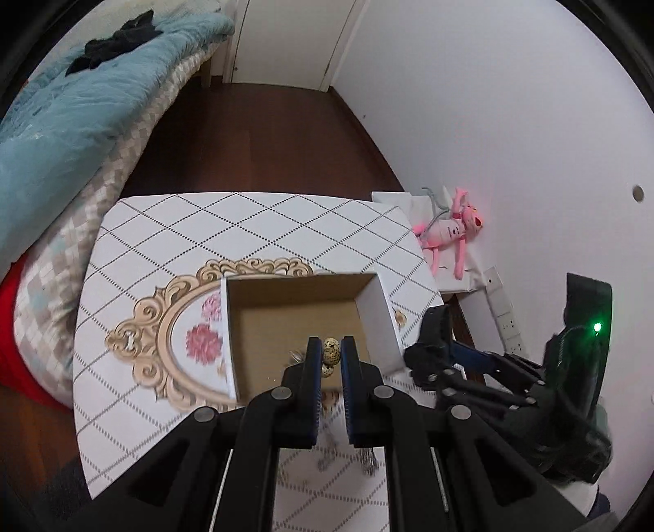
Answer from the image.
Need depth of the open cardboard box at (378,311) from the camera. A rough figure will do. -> Approx. 11 inches.
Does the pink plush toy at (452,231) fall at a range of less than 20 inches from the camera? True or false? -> False.
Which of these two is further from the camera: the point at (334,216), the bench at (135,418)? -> The point at (334,216).
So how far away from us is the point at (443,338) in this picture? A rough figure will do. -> Approx. 8 inches.
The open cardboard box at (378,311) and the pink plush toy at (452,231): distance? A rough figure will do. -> Approx. 26 inches.
